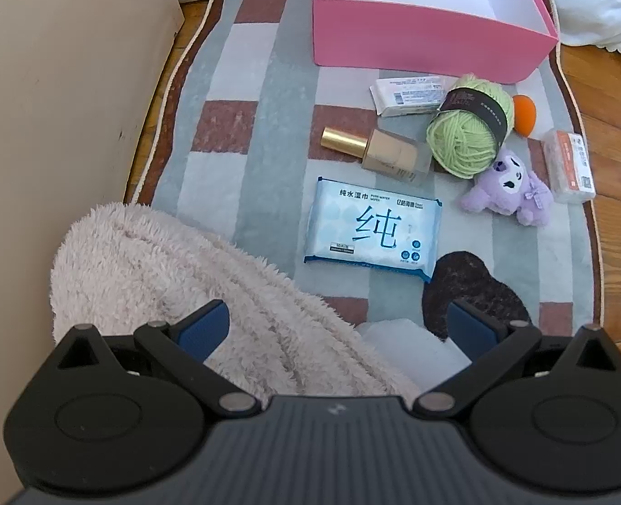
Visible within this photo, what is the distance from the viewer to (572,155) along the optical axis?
11.82 inches

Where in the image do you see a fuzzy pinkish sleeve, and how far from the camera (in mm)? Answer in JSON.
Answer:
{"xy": [172, 280], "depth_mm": 179}

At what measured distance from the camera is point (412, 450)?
4.9 cm

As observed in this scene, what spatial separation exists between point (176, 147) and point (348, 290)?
23.8cm

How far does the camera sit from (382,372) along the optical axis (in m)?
0.213

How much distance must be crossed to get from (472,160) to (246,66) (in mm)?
280

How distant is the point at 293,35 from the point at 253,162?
18.9 centimetres

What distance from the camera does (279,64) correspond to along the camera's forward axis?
0.361 m

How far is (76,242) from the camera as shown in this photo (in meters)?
0.186

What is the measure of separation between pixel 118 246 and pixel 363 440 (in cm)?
18.6

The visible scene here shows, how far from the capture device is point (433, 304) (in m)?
0.305

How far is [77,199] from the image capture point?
0.870 feet

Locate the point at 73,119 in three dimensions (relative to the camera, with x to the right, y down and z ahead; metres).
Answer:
(-0.218, -0.113, 0.235)

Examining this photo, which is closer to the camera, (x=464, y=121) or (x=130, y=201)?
(x=464, y=121)

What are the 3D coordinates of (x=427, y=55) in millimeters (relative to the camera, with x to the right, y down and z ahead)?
(131, -222, 323)

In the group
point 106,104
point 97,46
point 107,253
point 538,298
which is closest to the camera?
point 107,253

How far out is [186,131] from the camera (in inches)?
13.62
